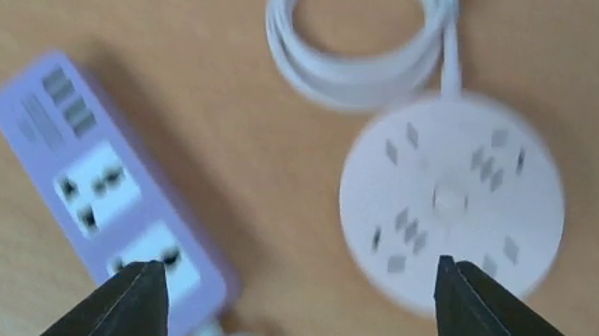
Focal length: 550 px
Forward distance along the gripper's pointing direction, fingertips to the plug seen at (112, 200)? Report lengths in mm. Roughly is fine.
Answer: 143
Where is the plug seen at (112, 200) left-right relative to the gripper fingers, and how far? Report lengths in mm. Roughly is fine. Use signs: + is right.
Answer: -90
